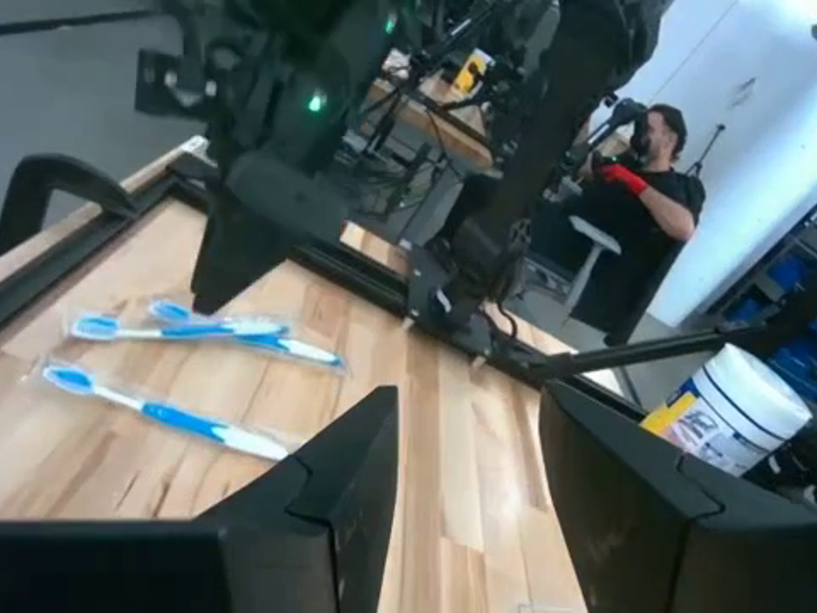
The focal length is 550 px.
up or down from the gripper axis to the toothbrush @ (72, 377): Down.
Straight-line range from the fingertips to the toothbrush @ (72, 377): 15 inches.
